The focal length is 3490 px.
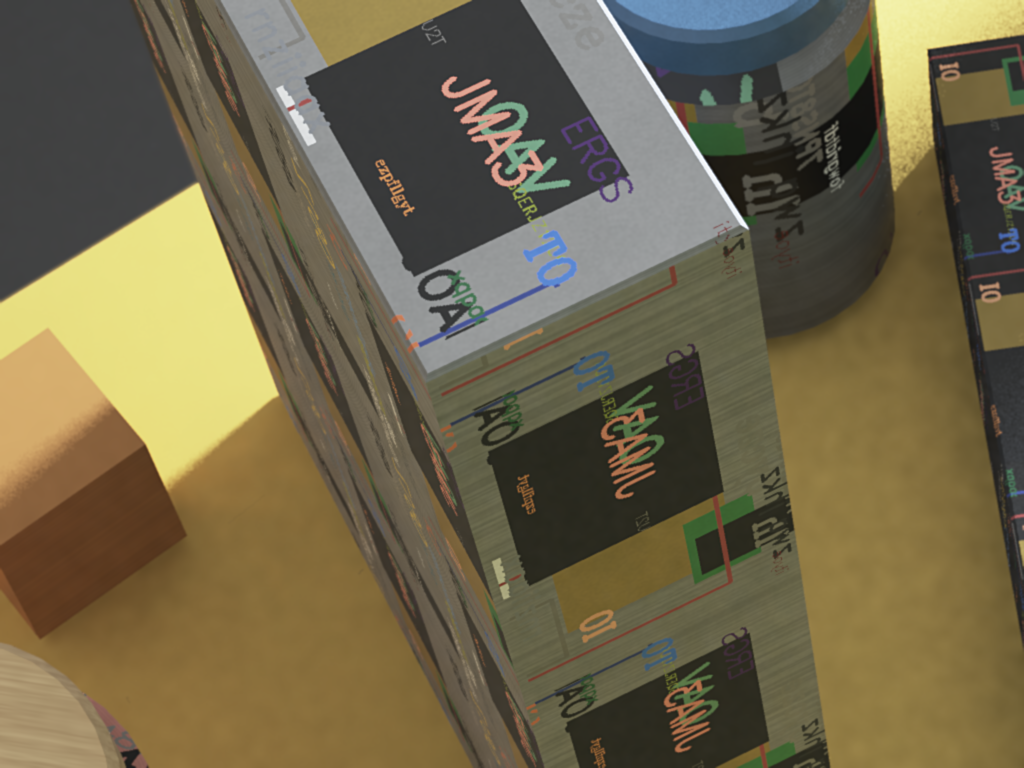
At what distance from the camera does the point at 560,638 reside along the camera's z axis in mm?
556

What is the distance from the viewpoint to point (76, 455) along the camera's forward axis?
776 mm

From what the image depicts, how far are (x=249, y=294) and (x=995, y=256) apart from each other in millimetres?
165

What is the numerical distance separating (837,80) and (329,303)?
200 millimetres

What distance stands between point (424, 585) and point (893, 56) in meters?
0.253

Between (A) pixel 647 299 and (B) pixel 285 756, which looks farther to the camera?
(B) pixel 285 756

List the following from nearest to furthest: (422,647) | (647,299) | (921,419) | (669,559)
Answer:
(647,299)
(669,559)
(422,647)
(921,419)

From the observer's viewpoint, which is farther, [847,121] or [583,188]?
[847,121]

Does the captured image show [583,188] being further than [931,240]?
No

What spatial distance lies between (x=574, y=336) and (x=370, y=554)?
11.22 inches

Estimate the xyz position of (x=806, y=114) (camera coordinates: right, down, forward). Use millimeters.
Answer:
(63, -57, 742)

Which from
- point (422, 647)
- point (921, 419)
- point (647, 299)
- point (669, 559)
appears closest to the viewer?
point (647, 299)

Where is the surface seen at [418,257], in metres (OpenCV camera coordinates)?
(-0.013, -0.018, 0.495)

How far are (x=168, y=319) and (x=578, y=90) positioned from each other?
1.150 feet

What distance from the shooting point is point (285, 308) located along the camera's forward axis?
67.6 centimetres

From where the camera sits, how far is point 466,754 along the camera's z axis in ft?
2.520

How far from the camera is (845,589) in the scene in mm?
778

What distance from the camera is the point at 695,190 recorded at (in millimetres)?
494

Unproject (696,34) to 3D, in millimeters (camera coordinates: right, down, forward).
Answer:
(38, -72, 719)

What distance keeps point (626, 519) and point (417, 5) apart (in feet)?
0.280

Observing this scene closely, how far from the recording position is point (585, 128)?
503 mm

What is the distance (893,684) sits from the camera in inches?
30.06

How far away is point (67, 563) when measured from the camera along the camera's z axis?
2.583ft
